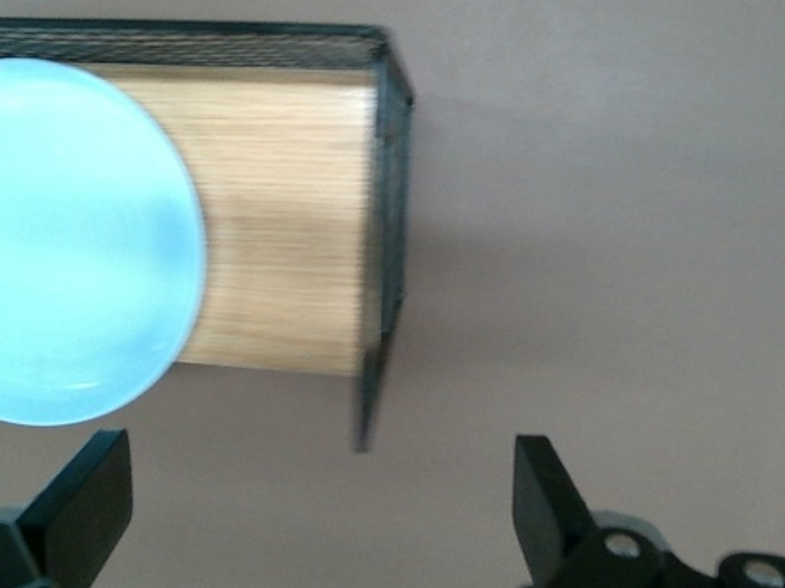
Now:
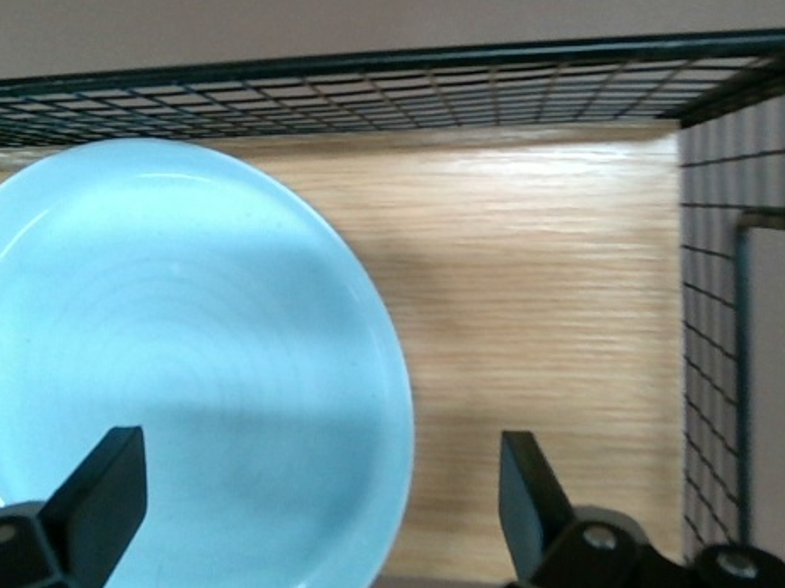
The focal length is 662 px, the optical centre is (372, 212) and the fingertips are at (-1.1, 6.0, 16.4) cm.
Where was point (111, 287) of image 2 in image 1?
[7, 162]
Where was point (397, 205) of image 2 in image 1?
[209, 117]
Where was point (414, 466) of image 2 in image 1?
[207, 289]
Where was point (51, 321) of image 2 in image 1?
out of view
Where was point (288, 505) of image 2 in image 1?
[126, 315]
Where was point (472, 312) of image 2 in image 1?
[253, 191]
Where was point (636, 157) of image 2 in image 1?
[358, 95]
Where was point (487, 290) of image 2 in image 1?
[263, 177]
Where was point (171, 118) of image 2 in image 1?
[47, 47]
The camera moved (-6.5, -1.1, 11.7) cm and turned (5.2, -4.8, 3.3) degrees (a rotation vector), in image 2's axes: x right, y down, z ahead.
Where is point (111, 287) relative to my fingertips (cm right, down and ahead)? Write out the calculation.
Match in image 1: (7, 162)
Lens distortion: small
Without the rotation = (7, 162) rotated by (-5.2, 4.8, -3.3) degrees = (76, 242)
Parallax in y = 242 - 287 = -45 px
Pixels from centre = 242 - 212 = 30 px
Depth = (focal length × move down - pixels from centre × move ahead) / parallax = (662 × (-1.1) - 30 × 11.7) / (-45) = (-728.2 - 351) / (-45) = -1079.2 / (-45) = 24.0 cm
Right of the camera = (x - centre x) × depth / focal length = (111 - 372) × 24.0 / 662 = -9.5 cm
Down from the camera = (y - centre y) × depth / focal length = (287 - 212) × 24.0 / 662 = 2.7 cm
Offset = (right, down, depth) - fingertips = (-9.5, 2.7, 24.0) - (-1.1, 6.0, 16.4) = (-8.4, -3.3, 7.6) cm
Would closing now pinch that exact spot? no
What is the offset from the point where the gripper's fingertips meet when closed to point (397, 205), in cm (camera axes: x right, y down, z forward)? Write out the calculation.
Match in image 1: (209, 117)
Lens distortion: small
Without the rotation = (209, 117) rotated by (-5.2, 4.8, -3.3) degrees = (265, 186)
Parallax in x = 265 - 397 = -132 px
Pixels from centre = 265 - 372 = -107 px
Depth = (focal length × move right - pixels from centre × move ahead) / parallax = (662 × (-6.5) - (-107) × 11.7) / (-132) = (-4303 - (-1251.9)) / (-132) = -3051.1 / (-132) = 23.1 cm
Right of the camera = (x - centre x) × depth / focal length = (397 - 372) × 23.1 / 662 = 0.9 cm
Down from the camera = (y - centre y) × depth / focal length = (205 - 212) × 23.1 / 662 = -0.2 cm
Offset = (right, down, depth) - fingertips = (0.9, -0.2, 23.1) - (-1.1, 6.0, 16.4) = (2.0, -6.2, 6.7) cm
Would closing now pinch that exact spot? no
